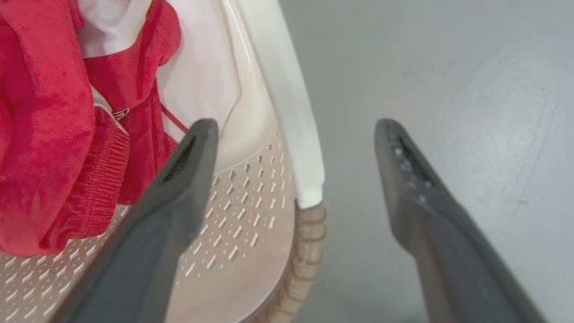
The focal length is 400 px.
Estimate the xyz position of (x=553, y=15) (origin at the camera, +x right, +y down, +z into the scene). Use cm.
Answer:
(18.0, -9.8, 25.3)

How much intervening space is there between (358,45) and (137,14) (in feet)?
0.465

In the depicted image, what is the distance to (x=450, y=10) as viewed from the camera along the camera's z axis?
0.253 m

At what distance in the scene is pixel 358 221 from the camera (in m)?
0.309

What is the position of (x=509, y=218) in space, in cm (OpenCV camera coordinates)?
(16.9, 4.3, 30.7)

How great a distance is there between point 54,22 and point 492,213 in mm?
314

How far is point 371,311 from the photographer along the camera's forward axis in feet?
1.111

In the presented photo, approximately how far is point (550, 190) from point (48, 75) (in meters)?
0.340

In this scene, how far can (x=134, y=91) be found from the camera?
0.741 ft

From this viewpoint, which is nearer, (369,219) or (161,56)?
(161,56)

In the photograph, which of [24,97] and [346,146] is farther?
[346,146]

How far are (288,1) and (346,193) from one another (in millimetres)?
145

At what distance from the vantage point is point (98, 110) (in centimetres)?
21.8

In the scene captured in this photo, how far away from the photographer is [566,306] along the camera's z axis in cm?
33.0

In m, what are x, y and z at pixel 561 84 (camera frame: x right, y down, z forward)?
(0.191, -0.053, 0.268)

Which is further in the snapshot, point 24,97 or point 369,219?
point 369,219

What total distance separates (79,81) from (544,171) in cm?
31.5

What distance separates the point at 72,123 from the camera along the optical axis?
0.208m

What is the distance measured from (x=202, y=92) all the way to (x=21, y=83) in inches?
3.81

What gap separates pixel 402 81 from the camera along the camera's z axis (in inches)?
10.63

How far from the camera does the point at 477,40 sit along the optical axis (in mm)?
259
